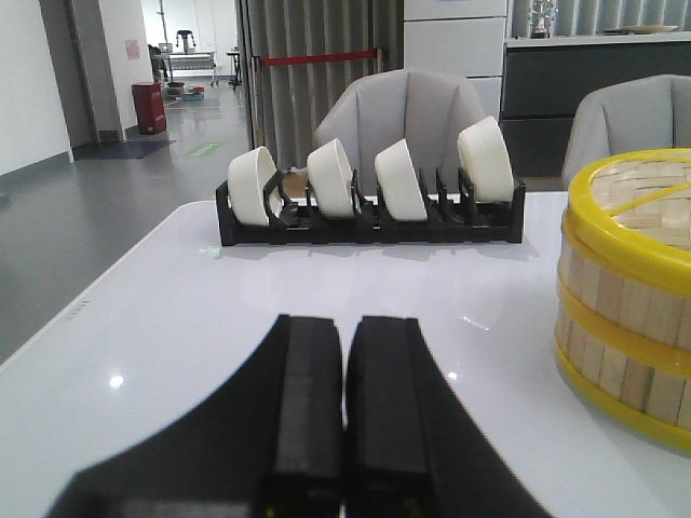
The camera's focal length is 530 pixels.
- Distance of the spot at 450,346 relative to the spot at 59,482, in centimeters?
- 31.3 cm
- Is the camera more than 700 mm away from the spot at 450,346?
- No
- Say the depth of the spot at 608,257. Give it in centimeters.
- 34.8 cm
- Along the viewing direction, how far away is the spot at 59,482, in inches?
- 13.5 in
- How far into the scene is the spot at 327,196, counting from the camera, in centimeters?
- 70.7 cm
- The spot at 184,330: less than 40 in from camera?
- Yes
